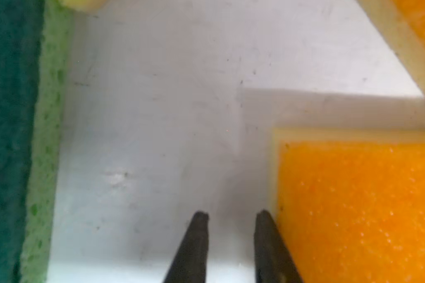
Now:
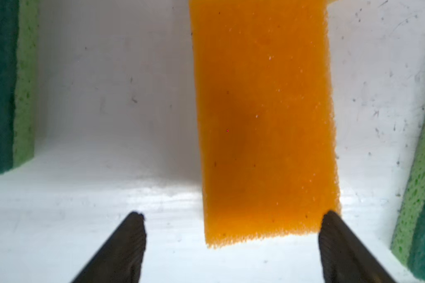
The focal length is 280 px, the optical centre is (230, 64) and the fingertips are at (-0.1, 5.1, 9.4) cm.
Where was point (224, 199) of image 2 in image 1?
out of view
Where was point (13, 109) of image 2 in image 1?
[17, 282]
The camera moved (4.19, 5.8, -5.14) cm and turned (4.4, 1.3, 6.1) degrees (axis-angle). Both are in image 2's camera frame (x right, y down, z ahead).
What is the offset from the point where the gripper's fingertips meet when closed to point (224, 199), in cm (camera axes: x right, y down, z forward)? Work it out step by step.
In image 1: out of view, so can't triangulate
Depth ≈ 13.5 cm
Right of the camera ≈ -0.3 cm
Down from the camera ≈ 6.1 cm
Offset = (right, down, depth) − fingertips = (-0.3, 6.1, 13.5) − (-0.1, 5.1, 9.4) = (-0.2, 1.0, 4.1) cm
Between the fingers? no
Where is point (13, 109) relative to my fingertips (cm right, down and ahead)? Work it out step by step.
In image 1: (17, 282)
Lens distortion: small
With the camera's turn undone = (17, 282) rotated by (-4.4, -1.3, -6.1) degrees = (19, 348)
Parallax in y = 348 − 109 = 239 px
Pixels from centre = 348 − 64 = 284 px
Depth = (focal length × move down − pixels from centre × move ahead) / parallax = (280 × 5.8 − 284 × (-5.14)) / 239 = (1624 − (-1459.76)) / 239 = 3083.76 / 239 = 12.9 cm
Right of the camera = (x − centre x) × depth / focal length = (13 − 230) × 12.9 / 280 = -10.0 cm
Down from the camera = (y − centre y) × depth / focal length = (109 − 64) × 12.9 / 280 = 2.1 cm
Offset = (right, down, depth) − fingertips = (-10.0, 2.1, 12.9) − (-0.1, 5.1, 9.4) = (-9.9, -3.0, 3.5) cm
Between the fingers? no
